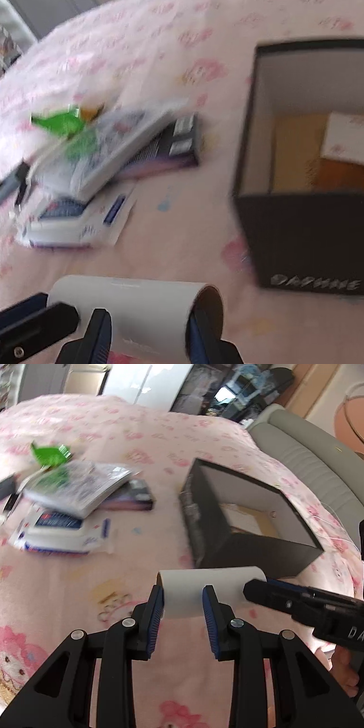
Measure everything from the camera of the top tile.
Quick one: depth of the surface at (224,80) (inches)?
It's 17.5in away.
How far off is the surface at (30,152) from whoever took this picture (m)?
It's roughly 0.486m from the lens.
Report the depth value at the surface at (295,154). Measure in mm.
I'd say 300mm.
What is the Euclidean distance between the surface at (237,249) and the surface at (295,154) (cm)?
About 12.7cm apart.
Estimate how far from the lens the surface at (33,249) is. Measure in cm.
Somewhere near 32.3cm.
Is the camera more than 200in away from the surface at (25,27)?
No.
